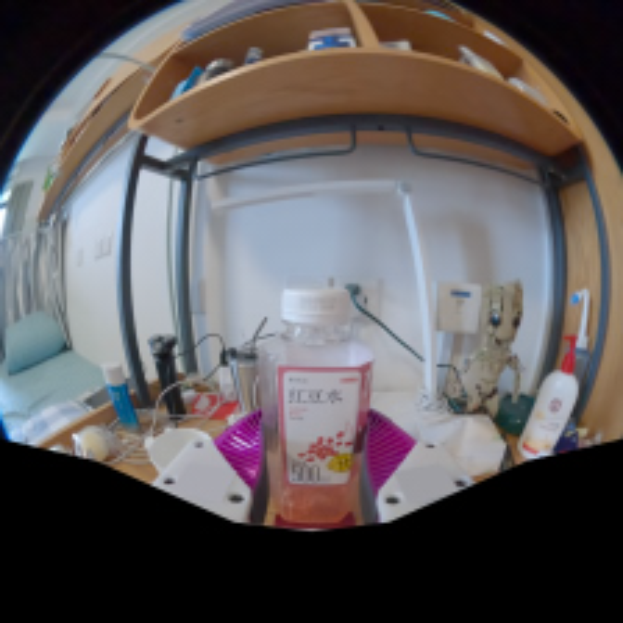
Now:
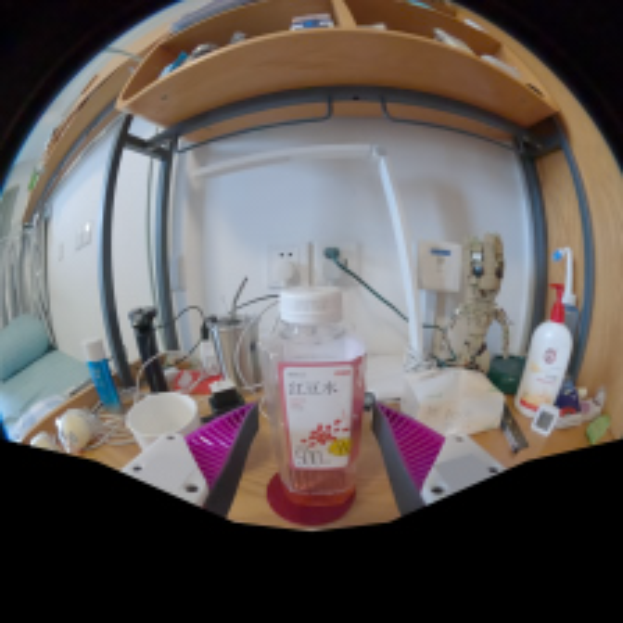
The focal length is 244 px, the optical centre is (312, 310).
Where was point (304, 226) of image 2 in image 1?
[326, 261]
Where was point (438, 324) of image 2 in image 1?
[453, 363]
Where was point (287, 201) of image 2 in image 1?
[310, 234]
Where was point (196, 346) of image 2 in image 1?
[215, 370]
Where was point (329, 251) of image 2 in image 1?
[350, 287]
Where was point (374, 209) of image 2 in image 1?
[396, 247]
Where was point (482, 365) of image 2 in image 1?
[491, 409]
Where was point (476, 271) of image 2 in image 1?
[494, 320]
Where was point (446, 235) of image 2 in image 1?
[467, 275]
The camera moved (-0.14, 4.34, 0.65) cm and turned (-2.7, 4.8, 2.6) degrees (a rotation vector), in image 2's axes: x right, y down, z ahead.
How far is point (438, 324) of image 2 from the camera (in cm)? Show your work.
In image 1: (453, 363)
Lens distortion: too large to triangulate
Depth ≈ 42.6 cm
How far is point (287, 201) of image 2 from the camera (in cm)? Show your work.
In image 1: (310, 234)
Lens distortion: too large to triangulate
Depth ≈ 42.4 cm
